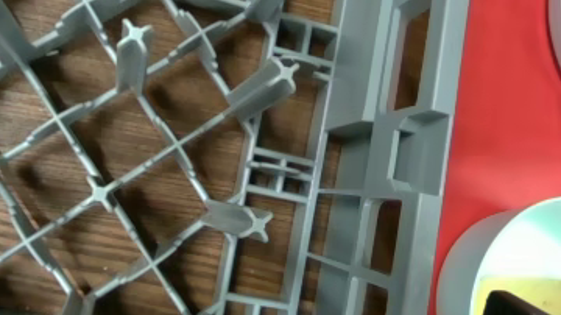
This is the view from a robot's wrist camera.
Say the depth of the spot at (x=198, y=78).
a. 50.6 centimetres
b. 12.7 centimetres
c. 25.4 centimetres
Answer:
c
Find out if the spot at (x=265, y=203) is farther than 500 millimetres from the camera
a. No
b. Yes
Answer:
a
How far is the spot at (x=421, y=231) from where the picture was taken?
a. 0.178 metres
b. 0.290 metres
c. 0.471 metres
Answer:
a
